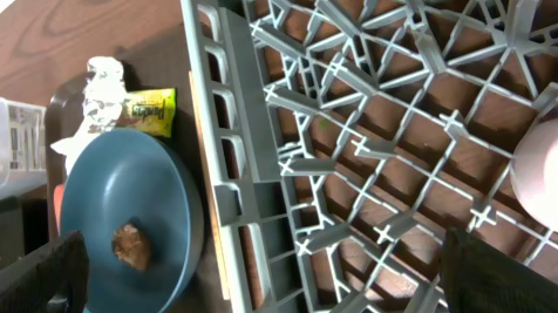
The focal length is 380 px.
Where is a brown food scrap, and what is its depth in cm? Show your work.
Location: (129, 243)
Opposite edges: (124, 261), (140, 232)
Apparent size = sqrt((140 - 124)^2 + (261 - 232)^2) = 33 px
True size ≈ 3.8 cm
Distance = focal length * true size / apparent size = 380 * 3.8 / 33 = 43.8 cm
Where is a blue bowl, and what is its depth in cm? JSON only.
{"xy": [129, 183], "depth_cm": 45.4}
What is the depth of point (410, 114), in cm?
29.6
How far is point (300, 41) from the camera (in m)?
0.355
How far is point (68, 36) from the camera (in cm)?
56.6
